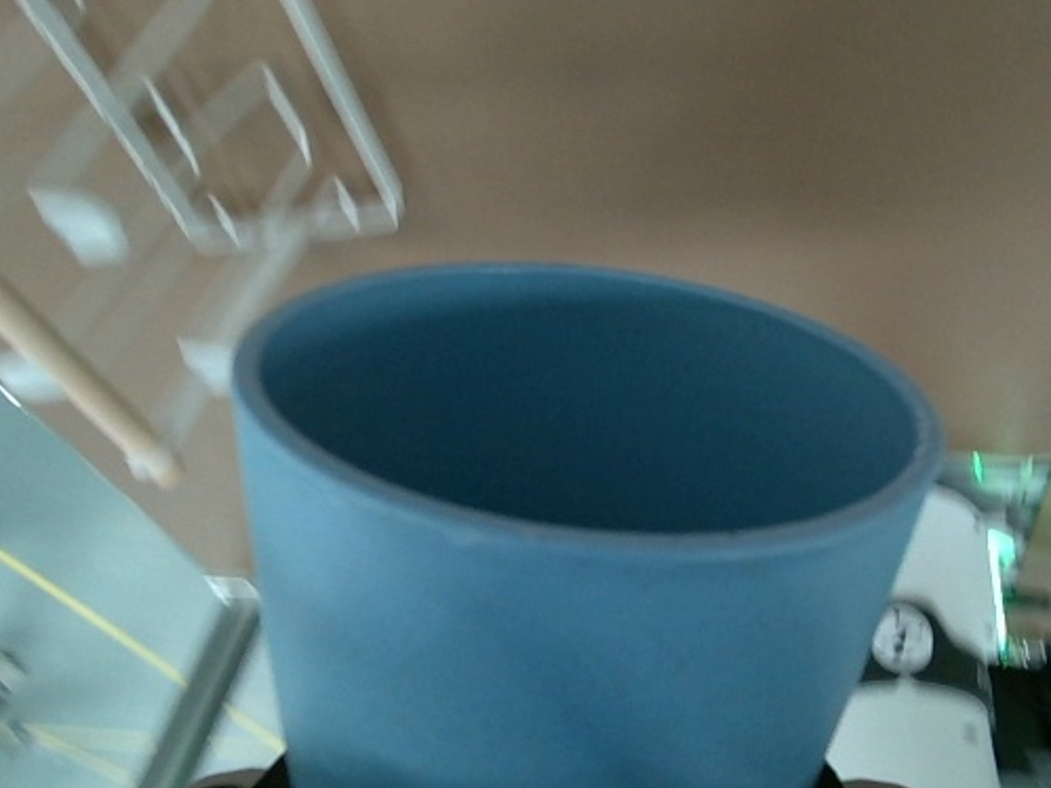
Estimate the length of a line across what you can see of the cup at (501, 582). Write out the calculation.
Physical size ≈ 6.8 cm
Edges: (260, 582), (891, 582)
Size in the image = 891 − 260 = 631 px
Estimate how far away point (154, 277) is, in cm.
50.1
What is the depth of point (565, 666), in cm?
7.2
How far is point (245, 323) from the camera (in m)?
0.410
